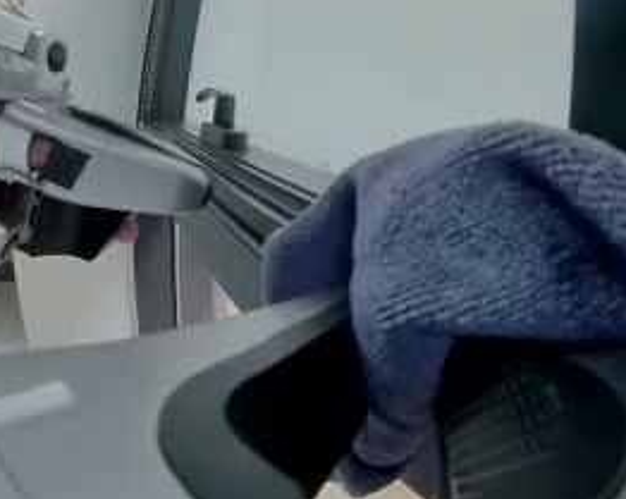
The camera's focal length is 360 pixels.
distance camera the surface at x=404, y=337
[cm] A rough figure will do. 8 centimeters
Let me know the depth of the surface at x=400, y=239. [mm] 77 millimeters
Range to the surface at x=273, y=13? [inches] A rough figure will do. 15 inches
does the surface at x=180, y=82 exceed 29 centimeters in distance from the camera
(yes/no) yes
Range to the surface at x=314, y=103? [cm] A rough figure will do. 32 centimeters
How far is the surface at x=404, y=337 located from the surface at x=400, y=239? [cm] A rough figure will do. 2 centimeters
